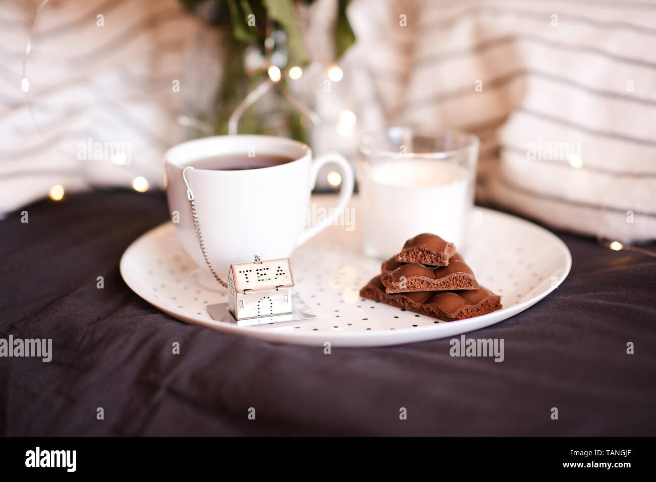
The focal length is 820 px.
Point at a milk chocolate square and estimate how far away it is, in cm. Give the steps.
Position in the image: (437, 301)
Edge pixels: (360, 294), (500, 307)
Span in the image = sqrt((500 - 360)^2 + (307 - 294)^2) = 141 px
Real span: about 7.7 cm
Distance from the camera = focal length * real span / span in the image = 820 * 7.7 / 141 = 44.8 cm
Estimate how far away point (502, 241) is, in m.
0.56
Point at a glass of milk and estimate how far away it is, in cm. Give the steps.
Position in the image: (415, 187)
Edge pixels: (364, 250), (463, 132)
Span in the image = sqrt((463 - 364)^2 + (250 - 132)^2) = 154 px
Real span: about 10.0 cm
Distance from the camera = focal length * real span / span in the image = 820 * 10.0 / 154 = 53.2 cm
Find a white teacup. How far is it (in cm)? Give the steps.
Position in the image: (247, 198)
Edge pixels: (169, 207), (351, 186)
Span in the image = sqrt((351 - 169)^2 + (207 - 186)^2) = 183 px
Real span: about 10.6 cm
Distance from the camera = focal length * real span / span in the image = 820 * 10.6 / 183 = 47.5 cm
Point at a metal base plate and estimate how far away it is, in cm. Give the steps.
Position in the image: (264, 320)
Edge pixels: (211, 314), (314, 313)
Span in the image = sqrt((314 - 211)^2 + (314 - 313)^2) = 103 px
Real span: about 5.7 cm
Distance from the camera = focal length * real span / span in the image = 820 * 5.7 / 103 = 45.4 cm
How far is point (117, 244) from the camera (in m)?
0.56
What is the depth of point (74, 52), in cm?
65.1
